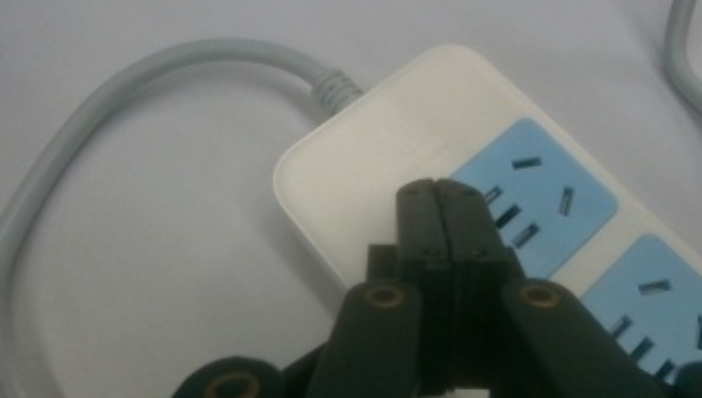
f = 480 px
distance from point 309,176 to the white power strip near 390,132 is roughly 24mm
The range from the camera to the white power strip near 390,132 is 124mm.
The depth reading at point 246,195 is 152mm.
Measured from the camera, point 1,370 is 139mm away.
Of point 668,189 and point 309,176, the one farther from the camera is point 668,189.
